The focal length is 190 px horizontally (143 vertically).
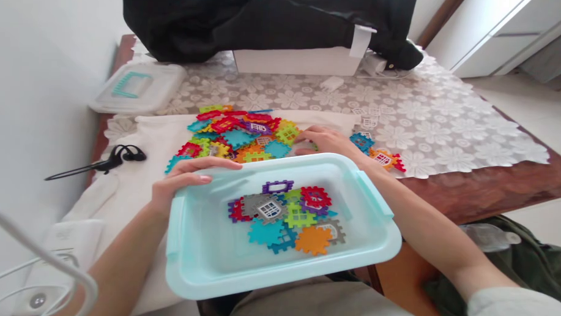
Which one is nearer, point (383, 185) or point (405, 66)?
point (383, 185)

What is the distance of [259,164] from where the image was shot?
10.49 inches

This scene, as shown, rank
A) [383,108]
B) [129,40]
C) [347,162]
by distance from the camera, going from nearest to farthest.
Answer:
[347,162]
[383,108]
[129,40]

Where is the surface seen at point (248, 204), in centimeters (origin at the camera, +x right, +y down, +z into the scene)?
(-5.5, 10.6, 32.9)

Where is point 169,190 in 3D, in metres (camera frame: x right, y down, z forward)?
(-0.134, 0.052, 0.235)

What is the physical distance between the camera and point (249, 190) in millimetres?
328

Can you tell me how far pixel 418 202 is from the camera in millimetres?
292

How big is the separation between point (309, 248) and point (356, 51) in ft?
1.82

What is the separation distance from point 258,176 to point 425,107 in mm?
525

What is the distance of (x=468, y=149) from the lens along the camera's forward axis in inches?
17.52

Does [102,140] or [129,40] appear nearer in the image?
[102,140]

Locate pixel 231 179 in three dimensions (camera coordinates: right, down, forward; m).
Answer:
(-0.072, 0.041, 0.282)

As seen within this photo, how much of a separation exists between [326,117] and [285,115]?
0.323 ft

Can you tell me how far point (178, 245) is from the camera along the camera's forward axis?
19.5 cm

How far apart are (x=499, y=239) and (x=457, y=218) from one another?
21.1cm

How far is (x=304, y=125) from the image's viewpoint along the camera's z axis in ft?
1.47

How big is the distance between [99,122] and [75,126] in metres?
0.04

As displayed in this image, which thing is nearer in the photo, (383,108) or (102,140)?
(102,140)

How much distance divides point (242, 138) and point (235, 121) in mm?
46

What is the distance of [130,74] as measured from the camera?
536mm

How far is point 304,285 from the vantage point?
425mm

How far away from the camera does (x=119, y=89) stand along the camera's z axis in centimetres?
50.2

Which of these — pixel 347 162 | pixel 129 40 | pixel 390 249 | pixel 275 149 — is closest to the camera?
pixel 390 249
